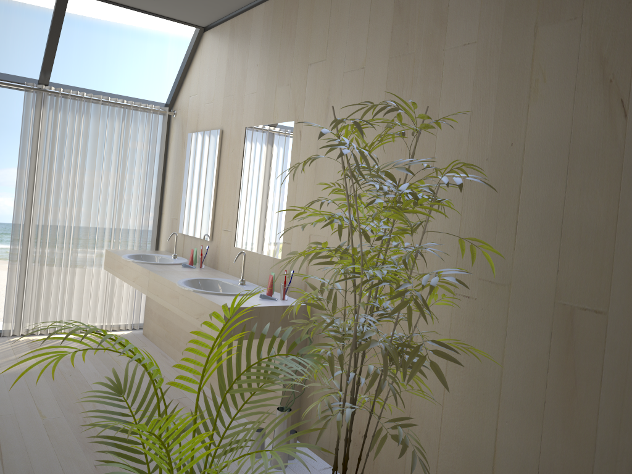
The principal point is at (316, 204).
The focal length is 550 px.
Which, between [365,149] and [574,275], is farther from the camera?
[574,275]

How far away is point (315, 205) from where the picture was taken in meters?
3.14

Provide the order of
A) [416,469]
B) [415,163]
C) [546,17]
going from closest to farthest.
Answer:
[415,163], [546,17], [416,469]

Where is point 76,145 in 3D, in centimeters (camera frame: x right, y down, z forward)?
(-205, -50, 468)

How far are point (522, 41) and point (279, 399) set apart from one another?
219 centimetres

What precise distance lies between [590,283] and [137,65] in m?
14.4

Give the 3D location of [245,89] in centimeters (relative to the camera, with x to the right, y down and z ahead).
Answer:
(-51, -83, 397)

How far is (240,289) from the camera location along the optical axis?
11.2ft

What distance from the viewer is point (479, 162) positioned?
2.21 m

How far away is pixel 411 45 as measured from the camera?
2.58m

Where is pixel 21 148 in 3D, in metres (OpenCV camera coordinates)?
(-2.40, -0.45, 4.45)

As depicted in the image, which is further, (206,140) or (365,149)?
(206,140)

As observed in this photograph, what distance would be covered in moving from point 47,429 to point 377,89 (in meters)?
2.52

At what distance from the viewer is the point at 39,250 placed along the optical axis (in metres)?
4.59

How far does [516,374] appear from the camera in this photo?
78.7 inches

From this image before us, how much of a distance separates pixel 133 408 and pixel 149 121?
8.67ft

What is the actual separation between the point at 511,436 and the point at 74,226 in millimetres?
3971

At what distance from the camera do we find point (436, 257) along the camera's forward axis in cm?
236

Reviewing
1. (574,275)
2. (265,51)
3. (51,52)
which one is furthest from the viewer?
(51,52)

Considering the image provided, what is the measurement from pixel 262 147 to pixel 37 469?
2.20m

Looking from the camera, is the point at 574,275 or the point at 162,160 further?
the point at 162,160

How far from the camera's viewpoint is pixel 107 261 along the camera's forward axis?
4686 mm

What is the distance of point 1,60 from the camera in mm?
13195
